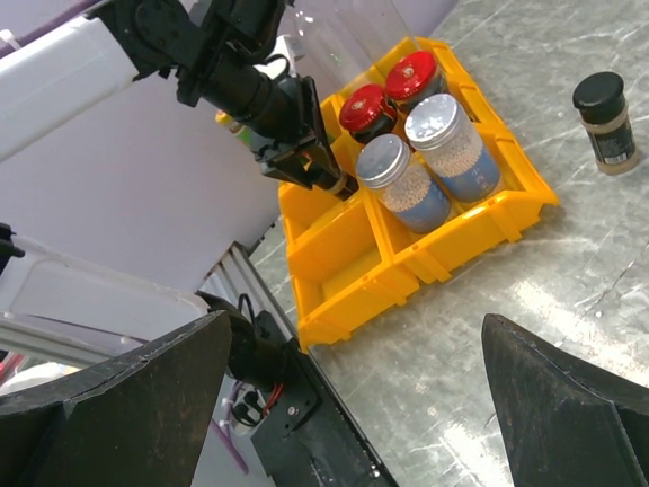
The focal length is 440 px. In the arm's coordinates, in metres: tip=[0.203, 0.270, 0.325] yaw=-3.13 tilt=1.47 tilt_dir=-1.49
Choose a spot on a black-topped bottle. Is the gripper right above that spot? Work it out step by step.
Black-topped bottle: at (599, 100)
Going straight down, the gripper lands at: (585, 460)
Gap right in the image ~ 0.104 m
Gap up in the image ~ 0.264 m
Image right, in the arm's axes = (cos(yaw), sin(yaw)) = (cos(-3.13), sin(-3.13)) = (-1.000, -0.012)
Image up, in the arm's axes = (-sin(yaw), cos(yaw)) = (0.012, -1.000)
Move = gap right * image right + gap up * image up = 0.104 * (-1.000, -0.012) + 0.264 * (0.012, -1.000) = (-0.101, -0.265) m
Target = tip + move = (0.203, 0.270) + (-0.101, -0.265) = (0.102, 0.005) m
Length of the move = sqrt((-0.101)**2 + (-0.265)**2) = 0.284 m
Lined up (within 0.02 m)? 0.284 >= 0.02, so no
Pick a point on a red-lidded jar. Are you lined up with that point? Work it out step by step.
Red-lidded jar: at (417, 78)
Going straight down, the gripper lands at: (585, 460)
Gap right in the image ~ -0.048 m
Gap up in the image ~ 0.377 m
Image right, in the arm's axes = (cos(yaw), sin(yaw)) = (cos(-3.13), sin(-3.13)) = (-1.000, -0.012)
Image up, in the arm's axes = (-sin(yaw), cos(yaw)) = (0.012, -1.000)
Move = gap right * image right + gap up * image up = -0.048 * (-1.000, -0.012) + 0.377 * (0.012, -1.000) = (0.053, -0.376) m
Target = tip + move = (0.203, 0.270) + (0.053, -0.376) = (0.256, -0.106) m
Length of the move = sqrt(0.053**2 + (-0.376)**2) = 0.380 m
Lined up (within 0.02 m)? 0.380 >= 0.02, so no
